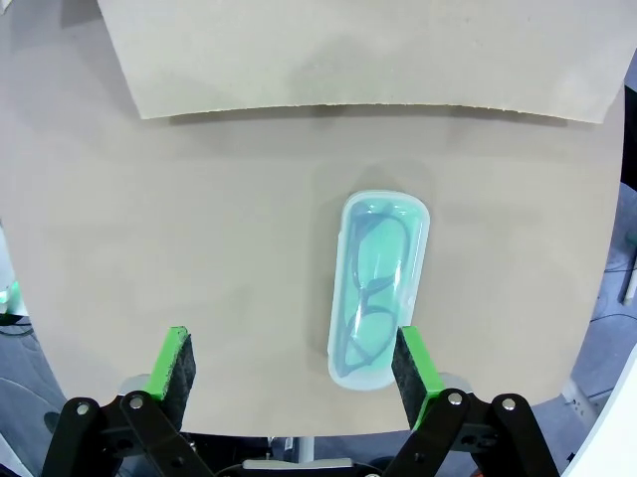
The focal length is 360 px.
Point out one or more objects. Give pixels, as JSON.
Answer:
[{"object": "mint green glasses case", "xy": [377, 288]}]

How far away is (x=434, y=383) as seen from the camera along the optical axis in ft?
0.327

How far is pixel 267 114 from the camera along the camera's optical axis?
0.764 ft

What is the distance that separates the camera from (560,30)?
15.1 centimetres

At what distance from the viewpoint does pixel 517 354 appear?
0.305 meters

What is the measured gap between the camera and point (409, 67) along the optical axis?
0.607ft

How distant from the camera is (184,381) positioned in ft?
0.383

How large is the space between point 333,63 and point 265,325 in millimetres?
205

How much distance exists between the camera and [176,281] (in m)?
0.275

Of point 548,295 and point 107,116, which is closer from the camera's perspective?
point 107,116

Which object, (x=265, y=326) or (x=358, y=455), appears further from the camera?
(x=358, y=455)

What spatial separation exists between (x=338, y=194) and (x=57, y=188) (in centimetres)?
23.7

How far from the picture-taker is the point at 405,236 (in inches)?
9.99

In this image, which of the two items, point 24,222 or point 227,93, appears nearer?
point 227,93

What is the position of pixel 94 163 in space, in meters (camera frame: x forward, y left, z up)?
(0.241, 0.178, 0.065)

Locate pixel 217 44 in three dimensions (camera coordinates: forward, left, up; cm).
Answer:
(17.0, 5.5, 11.0)

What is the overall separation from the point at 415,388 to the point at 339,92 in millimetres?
167

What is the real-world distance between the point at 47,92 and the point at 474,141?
13.56 inches
